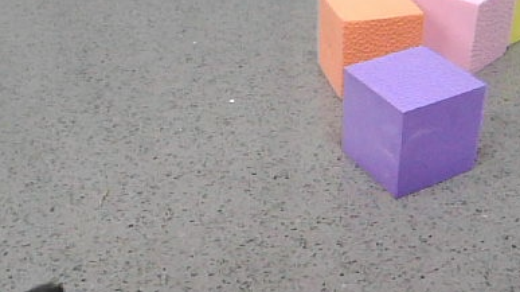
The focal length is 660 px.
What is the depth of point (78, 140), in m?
0.431
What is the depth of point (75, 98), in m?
0.474
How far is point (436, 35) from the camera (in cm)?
50.3
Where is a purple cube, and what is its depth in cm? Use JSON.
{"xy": [411, 120], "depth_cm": 35.6}
